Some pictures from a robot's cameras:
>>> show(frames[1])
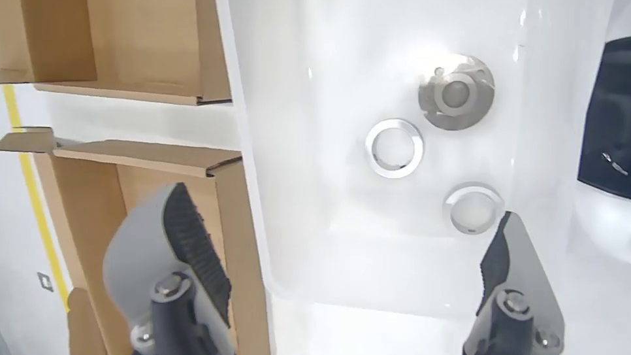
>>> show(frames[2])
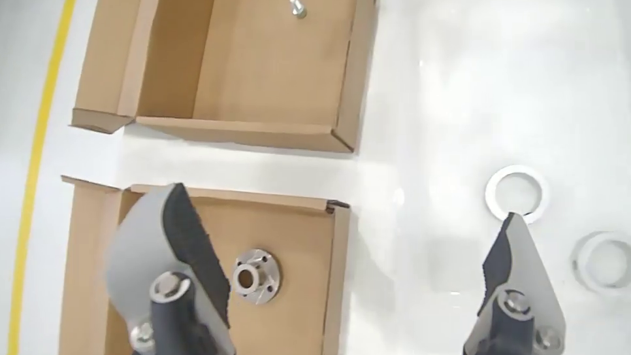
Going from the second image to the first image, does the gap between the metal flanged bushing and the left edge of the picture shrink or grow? Grow.
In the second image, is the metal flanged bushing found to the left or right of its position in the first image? Left.
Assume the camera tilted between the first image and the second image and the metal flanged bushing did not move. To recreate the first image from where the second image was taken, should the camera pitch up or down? Down.
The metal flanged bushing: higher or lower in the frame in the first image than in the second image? Higher.
